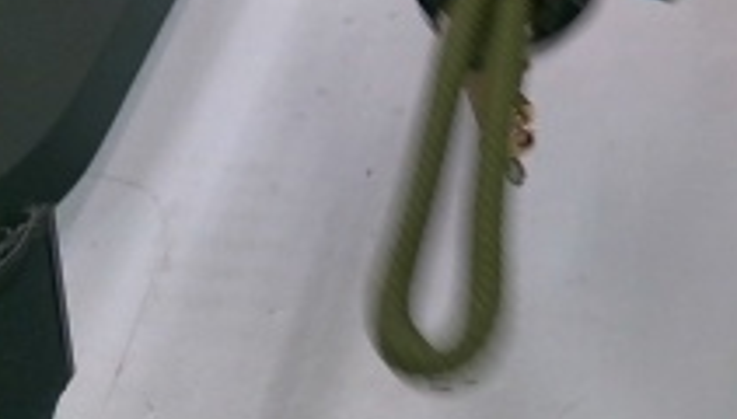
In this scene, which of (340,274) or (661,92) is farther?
(661,92)

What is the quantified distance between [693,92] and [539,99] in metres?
0.06

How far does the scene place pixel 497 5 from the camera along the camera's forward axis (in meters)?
0.13

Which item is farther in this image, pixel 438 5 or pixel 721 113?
pixel 721 113

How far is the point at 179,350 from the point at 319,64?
0.436 ft

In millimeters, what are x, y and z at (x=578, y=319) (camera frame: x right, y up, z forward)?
(68, -35, 247)

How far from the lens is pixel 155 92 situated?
1.003 feet

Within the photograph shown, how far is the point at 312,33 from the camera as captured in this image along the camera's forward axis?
32.4cm

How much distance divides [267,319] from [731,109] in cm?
19.5

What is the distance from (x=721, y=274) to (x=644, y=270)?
0.083 feet

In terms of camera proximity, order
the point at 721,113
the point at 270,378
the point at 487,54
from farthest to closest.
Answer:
the point at 721,113 > the point at 270,378 > the point at 487,54

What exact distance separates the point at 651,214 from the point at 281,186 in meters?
0.13

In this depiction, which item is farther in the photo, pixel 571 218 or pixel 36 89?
pixel 36 89

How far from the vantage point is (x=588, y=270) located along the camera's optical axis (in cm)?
25.7

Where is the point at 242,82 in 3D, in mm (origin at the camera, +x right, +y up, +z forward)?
(-51, 52, 308)

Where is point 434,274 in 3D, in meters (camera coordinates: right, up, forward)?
(0.022, -0.022, 0.257)

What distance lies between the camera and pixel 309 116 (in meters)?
0.30

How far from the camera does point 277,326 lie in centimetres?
24.7

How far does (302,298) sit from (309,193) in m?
0.04

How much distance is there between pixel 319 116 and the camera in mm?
297

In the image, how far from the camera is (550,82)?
0.30m

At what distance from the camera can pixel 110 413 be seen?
23.2 centimetres

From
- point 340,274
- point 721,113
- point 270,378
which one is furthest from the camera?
point 721,113
